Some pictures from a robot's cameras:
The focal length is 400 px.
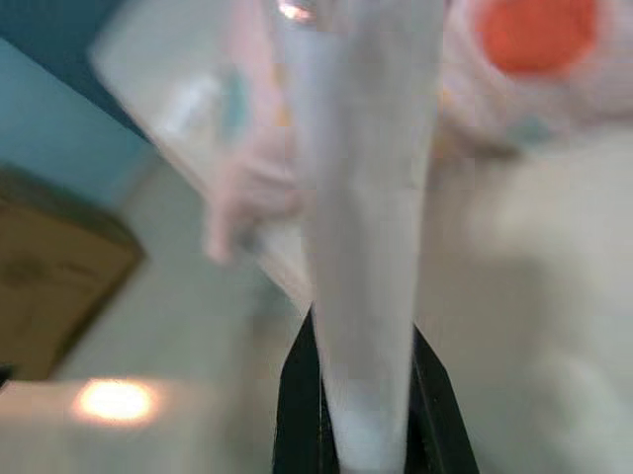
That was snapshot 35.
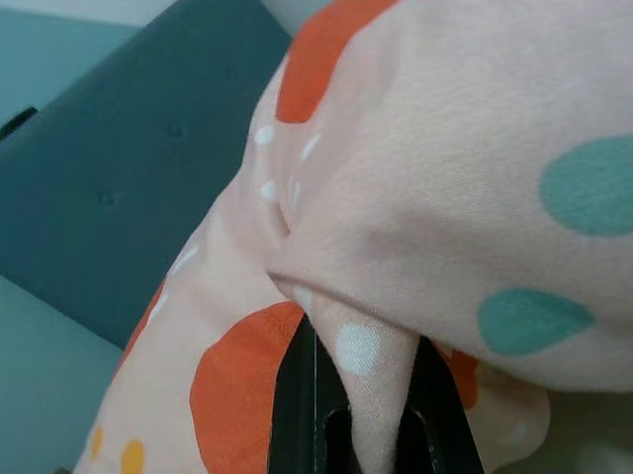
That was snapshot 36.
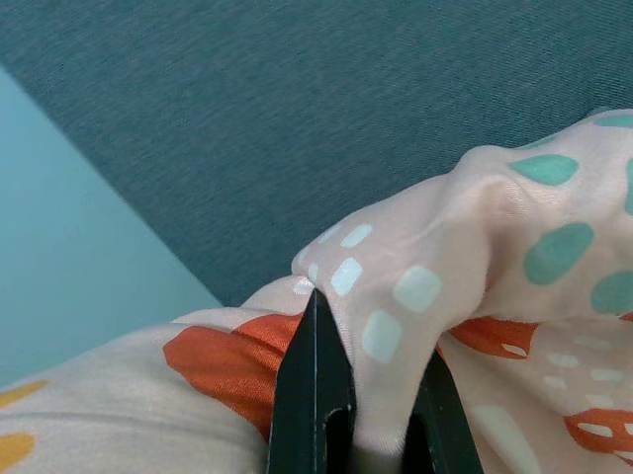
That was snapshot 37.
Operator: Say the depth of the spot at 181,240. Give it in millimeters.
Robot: 203 millimeters
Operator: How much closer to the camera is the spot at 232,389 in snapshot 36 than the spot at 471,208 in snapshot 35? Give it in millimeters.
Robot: 150 millimeters
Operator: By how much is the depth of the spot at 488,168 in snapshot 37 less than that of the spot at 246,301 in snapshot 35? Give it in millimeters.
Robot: 799 millimeters
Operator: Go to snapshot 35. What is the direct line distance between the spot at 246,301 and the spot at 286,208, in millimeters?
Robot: 628 millimeters
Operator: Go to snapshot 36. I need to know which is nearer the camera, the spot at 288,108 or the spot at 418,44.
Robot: The spot at 418,44
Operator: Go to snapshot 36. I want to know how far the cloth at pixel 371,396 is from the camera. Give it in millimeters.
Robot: 63 millimeters
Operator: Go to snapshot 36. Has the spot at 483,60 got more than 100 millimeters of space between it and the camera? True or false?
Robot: False
